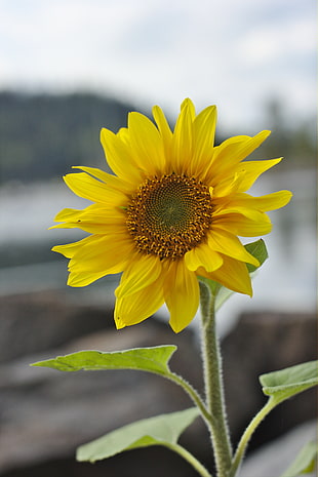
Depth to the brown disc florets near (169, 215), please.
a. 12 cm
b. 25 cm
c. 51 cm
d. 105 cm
c

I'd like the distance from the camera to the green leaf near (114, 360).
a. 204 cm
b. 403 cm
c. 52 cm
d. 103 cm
c

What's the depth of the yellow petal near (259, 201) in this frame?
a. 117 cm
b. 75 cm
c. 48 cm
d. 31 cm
c

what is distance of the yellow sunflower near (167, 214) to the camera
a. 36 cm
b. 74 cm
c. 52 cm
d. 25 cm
c

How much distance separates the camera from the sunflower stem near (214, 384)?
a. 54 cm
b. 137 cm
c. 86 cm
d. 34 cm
a

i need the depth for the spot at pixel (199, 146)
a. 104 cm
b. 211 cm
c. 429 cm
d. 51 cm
d

